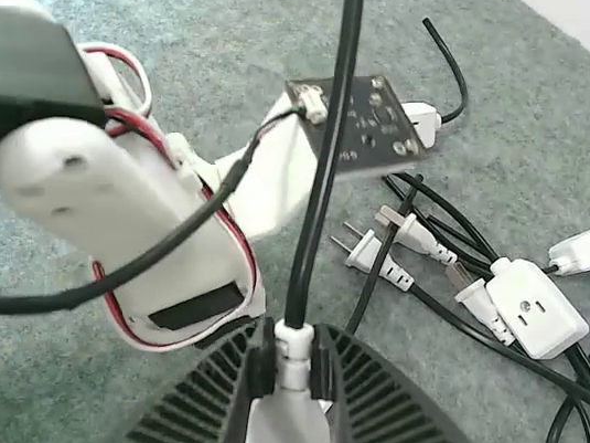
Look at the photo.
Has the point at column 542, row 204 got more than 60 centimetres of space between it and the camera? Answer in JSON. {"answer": false}
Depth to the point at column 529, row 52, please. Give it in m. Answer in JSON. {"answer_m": 0.466}
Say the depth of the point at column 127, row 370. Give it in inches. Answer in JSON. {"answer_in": 10.8}
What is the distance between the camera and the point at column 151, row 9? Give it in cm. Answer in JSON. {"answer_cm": 41.8}
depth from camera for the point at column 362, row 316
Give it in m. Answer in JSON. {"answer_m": 0.313}
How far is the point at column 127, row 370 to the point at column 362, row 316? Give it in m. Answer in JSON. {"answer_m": 0.140}
